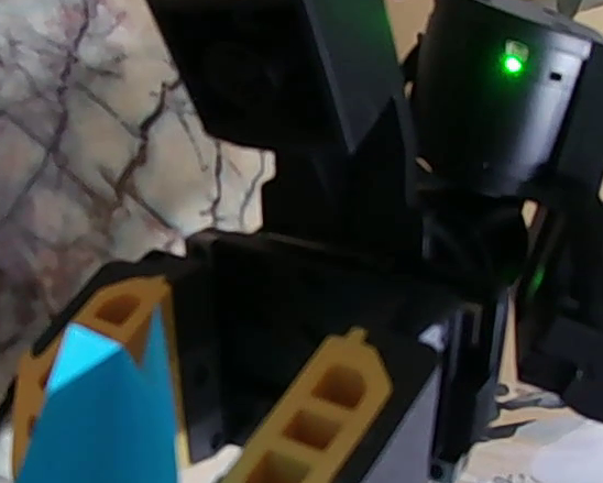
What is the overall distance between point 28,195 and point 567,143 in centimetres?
17.4

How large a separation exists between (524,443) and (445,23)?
58.2cm

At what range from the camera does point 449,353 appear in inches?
6.62

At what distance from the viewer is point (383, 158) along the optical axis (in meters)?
0.179

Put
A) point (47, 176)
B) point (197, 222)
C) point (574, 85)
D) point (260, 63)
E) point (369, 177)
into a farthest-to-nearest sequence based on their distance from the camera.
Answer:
point (197, 222)
point (47, 176)
point (574, 85)
point (369, 177)
point (260, 63)

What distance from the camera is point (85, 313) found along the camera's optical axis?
0.176 metres

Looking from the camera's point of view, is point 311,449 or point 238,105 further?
point 238,105

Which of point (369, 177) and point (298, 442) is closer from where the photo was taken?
point (298, 442)

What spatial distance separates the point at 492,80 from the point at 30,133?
0.149 m

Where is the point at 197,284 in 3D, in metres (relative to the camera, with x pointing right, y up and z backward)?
(-0.027, -0.011, -0.191)

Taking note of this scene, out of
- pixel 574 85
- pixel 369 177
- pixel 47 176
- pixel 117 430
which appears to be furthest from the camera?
pixel 47 176

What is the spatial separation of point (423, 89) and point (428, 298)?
0.089 m

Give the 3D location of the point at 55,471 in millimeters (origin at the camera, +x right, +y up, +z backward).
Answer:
(-43, -40, -119)

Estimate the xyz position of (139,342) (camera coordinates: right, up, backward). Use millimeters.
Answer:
(-37, -23, -166)

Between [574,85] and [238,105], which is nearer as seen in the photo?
[238,105]

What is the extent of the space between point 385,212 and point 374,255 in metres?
0.012

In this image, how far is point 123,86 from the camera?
0.295 metres

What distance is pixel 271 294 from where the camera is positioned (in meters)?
0.189

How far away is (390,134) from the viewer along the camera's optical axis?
6.87 inches

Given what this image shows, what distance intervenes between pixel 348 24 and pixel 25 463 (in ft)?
0.344

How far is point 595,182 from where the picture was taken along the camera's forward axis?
9.10 inches

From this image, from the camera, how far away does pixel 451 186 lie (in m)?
0.230

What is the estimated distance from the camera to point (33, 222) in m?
0.223
